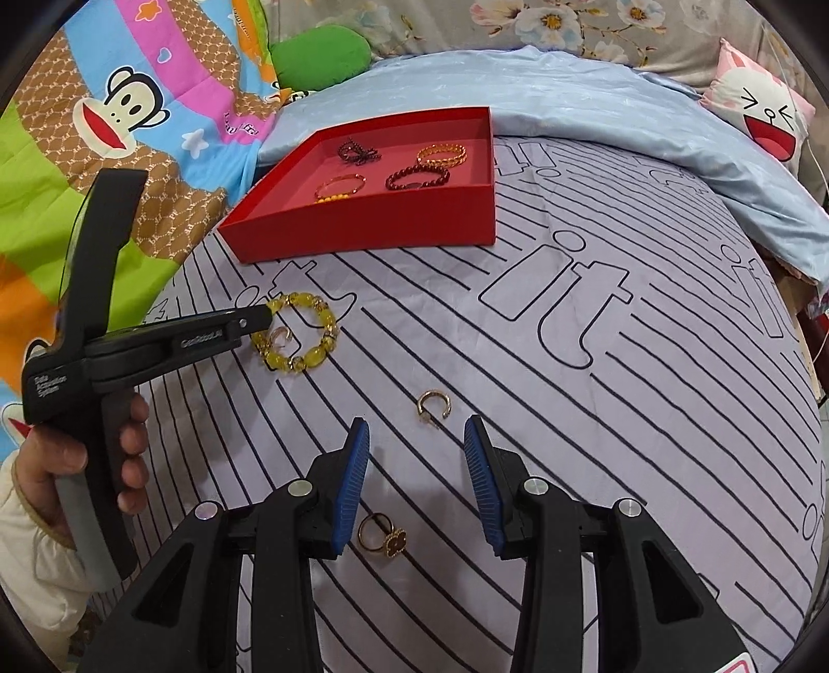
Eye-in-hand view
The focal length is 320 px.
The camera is 152mm above the bed.
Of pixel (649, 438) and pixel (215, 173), pixel (649, 438) is lower.
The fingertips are 26mm off the bed.
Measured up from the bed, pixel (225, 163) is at 48mm.
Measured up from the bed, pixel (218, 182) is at 33mm.
